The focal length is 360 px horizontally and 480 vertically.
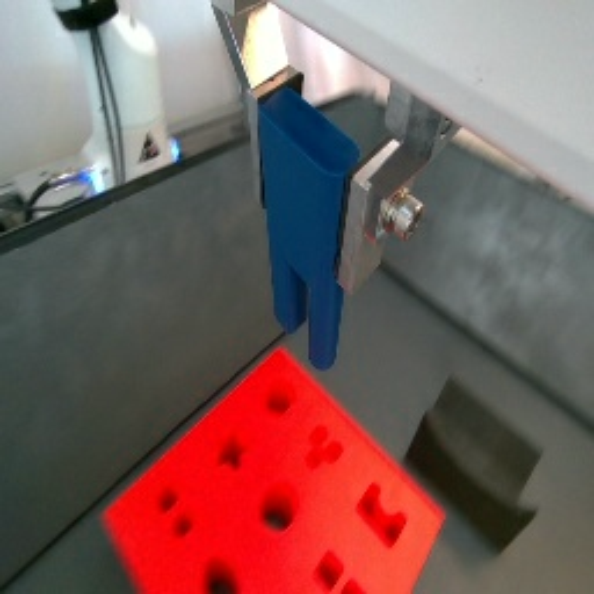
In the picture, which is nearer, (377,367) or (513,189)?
(377,367)

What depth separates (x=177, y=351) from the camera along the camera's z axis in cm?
43.8

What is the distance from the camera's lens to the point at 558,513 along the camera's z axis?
42.3 cm

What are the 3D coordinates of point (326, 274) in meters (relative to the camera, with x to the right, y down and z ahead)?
(0.013, -0.007, 0.135)

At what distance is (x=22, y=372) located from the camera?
0.34 meters

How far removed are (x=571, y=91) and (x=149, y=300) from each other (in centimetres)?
42.1

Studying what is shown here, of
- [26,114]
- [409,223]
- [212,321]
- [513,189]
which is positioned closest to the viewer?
[409,223]

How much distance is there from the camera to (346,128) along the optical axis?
650 millimetres

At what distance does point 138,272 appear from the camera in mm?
416

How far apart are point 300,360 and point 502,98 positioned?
0.46 meters

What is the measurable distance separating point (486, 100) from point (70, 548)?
436 millimetres

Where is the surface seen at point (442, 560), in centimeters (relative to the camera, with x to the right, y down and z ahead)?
(16.1, 20.7, 38.0)

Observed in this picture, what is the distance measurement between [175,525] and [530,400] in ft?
1.60

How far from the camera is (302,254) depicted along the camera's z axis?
13.9 centimetres

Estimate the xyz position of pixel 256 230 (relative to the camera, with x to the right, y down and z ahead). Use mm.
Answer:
(-48, -73, 517)

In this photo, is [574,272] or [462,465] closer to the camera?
[462,465]

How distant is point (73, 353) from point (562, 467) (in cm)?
58.9

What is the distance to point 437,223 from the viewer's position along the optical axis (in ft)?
2.04

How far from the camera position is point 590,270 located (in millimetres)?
521

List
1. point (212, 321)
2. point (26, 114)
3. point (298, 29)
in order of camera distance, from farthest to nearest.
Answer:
point (298, 29)
point (26, 114)
point (212, 321)

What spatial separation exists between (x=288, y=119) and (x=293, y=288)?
6.5 centimetres

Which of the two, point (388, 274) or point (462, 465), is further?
point (388, 274)

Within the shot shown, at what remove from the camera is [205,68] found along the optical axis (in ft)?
3.28
